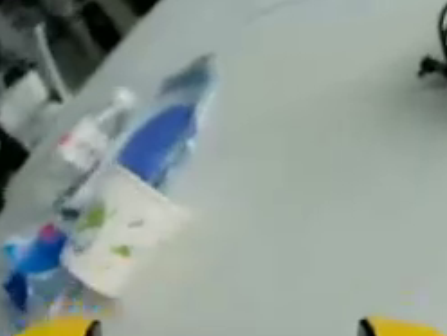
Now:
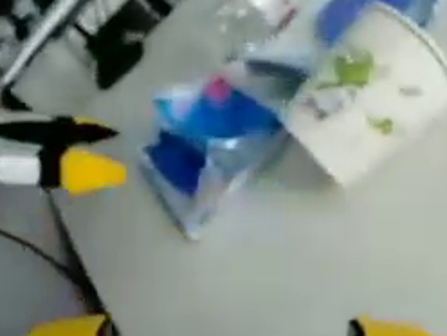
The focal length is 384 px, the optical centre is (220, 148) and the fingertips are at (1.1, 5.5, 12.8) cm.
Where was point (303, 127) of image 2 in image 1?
[69, 261]
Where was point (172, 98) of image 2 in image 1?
[15, 244]
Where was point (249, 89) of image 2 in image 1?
[68, 230]
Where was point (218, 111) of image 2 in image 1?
[48, 249]
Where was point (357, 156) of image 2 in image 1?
[113, 275]
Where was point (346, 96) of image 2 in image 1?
[92, 235]
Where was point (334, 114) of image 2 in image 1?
[86, 249]
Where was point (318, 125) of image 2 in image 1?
[77, 259]
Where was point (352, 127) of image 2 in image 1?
[100, 256]
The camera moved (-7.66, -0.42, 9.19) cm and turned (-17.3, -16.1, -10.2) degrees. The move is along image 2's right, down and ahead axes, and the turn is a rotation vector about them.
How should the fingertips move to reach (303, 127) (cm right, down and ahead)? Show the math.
Match in image 1: (69, 261)
Lens distortion: too large to triangulate
Estimated depth ≈ 18.1 cm
Right of the camera = (x - centre x) × depth / focal length = (303 - 220) × 18.1 / 384 = 3.9 cm
Down from the camera = (y - centre y) × depth / focal length = (127 - 148) × 18.1 / 384 = -1.0 cm
From the fingertips = (right, down, depth) - fingertips = (3.9, -1.0, 18.1) - (1.1, 5.5, 12.8) = (2.8, -6.5, 5.3) cm
Between the fingers? no
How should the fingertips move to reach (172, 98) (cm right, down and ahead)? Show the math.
Match in image 1: (15, 244)
Lens distortion: too large to triangulate
Estimated depth ≈ 34.6 cm
Right of the camera = (x - centre x) × depth / focal length = (172 - 220) × 34.6 / 384 = -4.3 cm
Down from the camera = (y - centre y) × depth / focal length = (98 - 148) × 34.6 / 384 = -4.5 cm
From the fingertips = (right, down, depth) - fingertips = (-4.3, -4.5, 34.6) - (1.1, 5.5, 12.8) = (-5.4, -10.0, 21.8) cm
Between the fingers? no
